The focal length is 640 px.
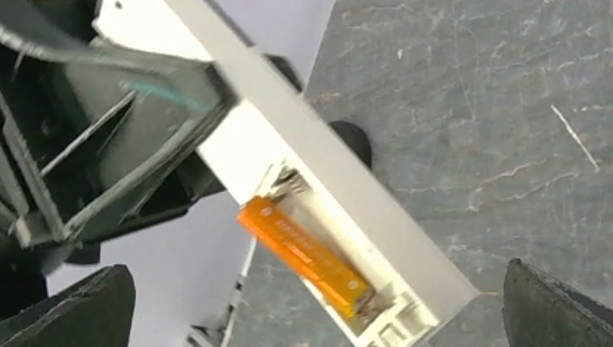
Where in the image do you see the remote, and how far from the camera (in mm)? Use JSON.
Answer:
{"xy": [290, 145], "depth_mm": 175}

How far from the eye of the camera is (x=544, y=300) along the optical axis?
0.120 m

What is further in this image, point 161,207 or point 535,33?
point 535,33

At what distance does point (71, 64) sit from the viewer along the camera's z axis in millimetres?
220

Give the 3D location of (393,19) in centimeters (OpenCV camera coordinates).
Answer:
(9.2, -16.1, 67.6)

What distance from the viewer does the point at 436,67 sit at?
604 mm

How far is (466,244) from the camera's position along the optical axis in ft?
1.695

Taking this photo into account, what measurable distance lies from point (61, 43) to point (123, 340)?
0.382 feet

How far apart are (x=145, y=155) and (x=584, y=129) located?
1.187 ft

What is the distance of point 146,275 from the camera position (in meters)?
0.786

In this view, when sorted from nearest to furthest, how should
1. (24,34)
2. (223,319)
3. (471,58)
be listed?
(24,34), (471,58), (223,319)

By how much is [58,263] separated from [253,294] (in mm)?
436

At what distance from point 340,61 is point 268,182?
1.861 feet

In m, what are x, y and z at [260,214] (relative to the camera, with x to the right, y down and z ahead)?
(-0.013, 0.012, 0.180)

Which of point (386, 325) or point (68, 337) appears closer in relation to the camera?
point (68, 337)

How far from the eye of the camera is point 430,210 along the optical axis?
559 mm

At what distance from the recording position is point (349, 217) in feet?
0.542

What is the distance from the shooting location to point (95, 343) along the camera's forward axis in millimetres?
124
